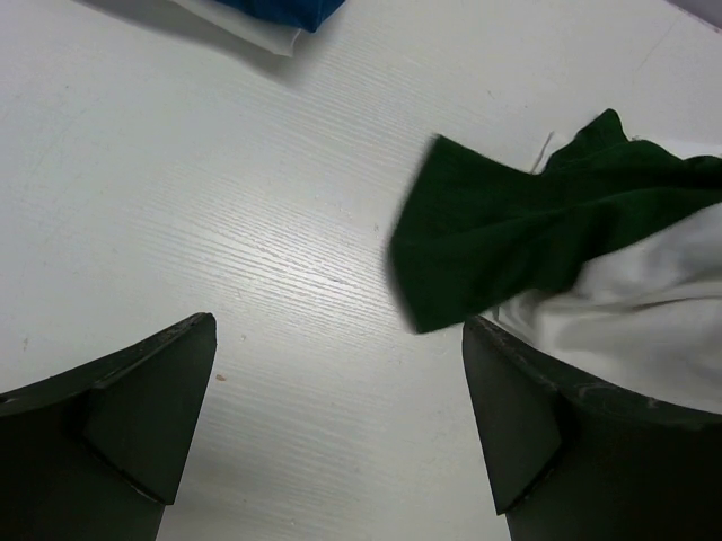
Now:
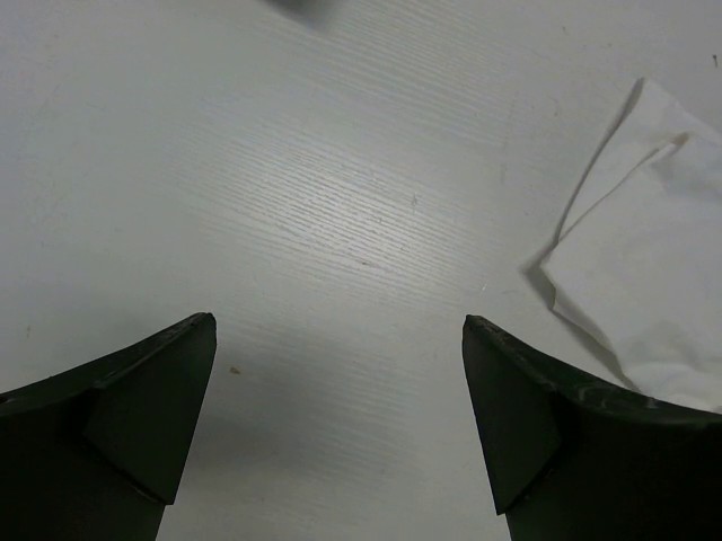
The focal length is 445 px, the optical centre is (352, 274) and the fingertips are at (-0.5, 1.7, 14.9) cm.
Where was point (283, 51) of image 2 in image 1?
[262, 104]
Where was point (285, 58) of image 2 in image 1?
[264, 109]
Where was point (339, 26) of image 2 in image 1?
[308, 86]
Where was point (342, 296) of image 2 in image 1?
[316, 310]
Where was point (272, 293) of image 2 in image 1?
[254, 307]
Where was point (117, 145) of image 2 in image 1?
[117, 178]
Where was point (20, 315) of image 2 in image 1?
[18, 328]
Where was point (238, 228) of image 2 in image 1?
[223, 249]
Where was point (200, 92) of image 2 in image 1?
[191, 136]
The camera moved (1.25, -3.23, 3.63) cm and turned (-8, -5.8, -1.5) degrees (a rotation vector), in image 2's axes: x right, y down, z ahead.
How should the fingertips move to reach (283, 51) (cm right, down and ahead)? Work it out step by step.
Match in image 1: (262, 104)
Lens distortion: small
With the camera's turn undone = (262, 104) rotated by (8, 5.8, 1.5) degrees = (309, 30)
Parallax in x = 309 - 283 = 26 px
Pixels from centre = 309 - 352 = -43 px
Depth = (focal length × move right - pixels from centre × move ahead) / parallax = (445 × 1.25 - (-43) × 3.63) / 26 = (556.25 - (-156.09)) / 26 = 712.34 / 26 = 27.4 cm
Right of the camera ≈ -4.3 cm
Down from the camera ≈ -13.9 cm
From the fingertips = (right, down, depth) - fingertips = (-4.3, -13.9, 27.4) - (-0.5, 1.7, 14.9) = (-3.8, -15.6, 12.5) cm
Between the fingers? no
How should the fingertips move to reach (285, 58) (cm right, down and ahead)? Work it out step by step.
Match in image 1: (264, 109)
Lens distortion: small
With the camera's turn undone = (264, 109) rotated by (8, 5.8, 1.5) degrees = (311, 35)
Parallax in x = 311 - 285 = 26 px
Pixels from centre = 311 - 352 = -41 px
Depth = (focal length × move right - pixels from centre × move ahead) / parallax = (445 × 1.25 - (-41) × 3.63) / 26 = (556.25 - (-148.83)) / 26 = 705.08 / 26 = 27.1 cm
Right of the camera = (x - centre x) × depth / focal length = (285 - 352) × 27.1 / 445 = -4.1 cm
Down from the camera = (y - centre y) × depth / focal length = (58 - 274) × 27.1 / 445 = -13.2 cm
From the fingertips = (right, down, depth) - fingertips = (-4.1, -13.2, 27.1) - (-0.5, 1.7, 14.9) = (-3.6, -14.9, 12.2) cm
Between the fingers? no
